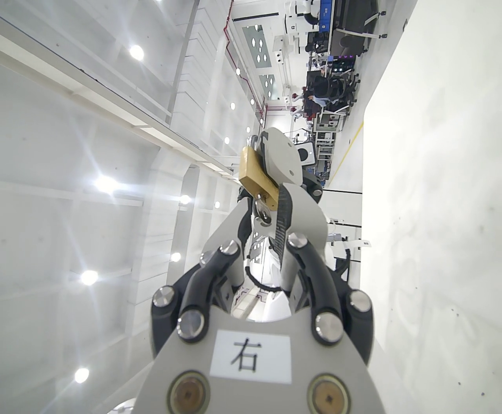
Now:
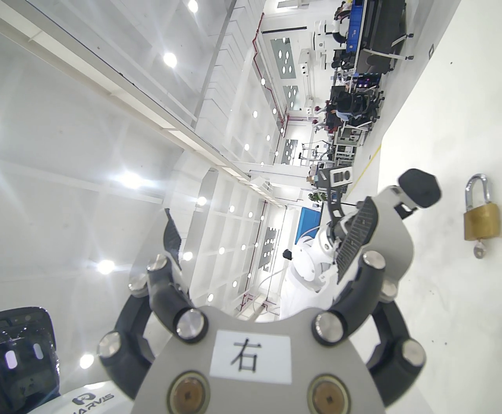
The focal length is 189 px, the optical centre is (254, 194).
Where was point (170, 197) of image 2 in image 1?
[150, 199]
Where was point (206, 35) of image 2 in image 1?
[173, 25]
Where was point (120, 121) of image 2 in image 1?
[86, 121]
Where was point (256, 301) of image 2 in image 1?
[250, 293]
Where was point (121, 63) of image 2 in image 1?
[82, 59]
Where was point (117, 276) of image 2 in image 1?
[101, 287]
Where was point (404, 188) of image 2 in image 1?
moved
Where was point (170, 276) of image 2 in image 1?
on the gripper
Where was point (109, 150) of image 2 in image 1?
[77, 154]
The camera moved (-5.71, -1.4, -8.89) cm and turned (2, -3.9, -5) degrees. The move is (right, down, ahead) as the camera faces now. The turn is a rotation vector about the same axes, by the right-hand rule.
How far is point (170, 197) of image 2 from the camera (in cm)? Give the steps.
Same point in image 1: (150, 199)
Lens distortion: small
With the camera's turn undone = (150, 199) rotated by (-2, 3.9, 5) degrees = (166, 197)
Shift in x = 166 - 170 = -4 px, too small to triangulate
Depth ~ 396.5 cm
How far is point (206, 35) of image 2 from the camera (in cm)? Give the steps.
Same point in image 1: (173, 25)
Lens distortion: too large to triangulate
Depth ~ 432.2 cm
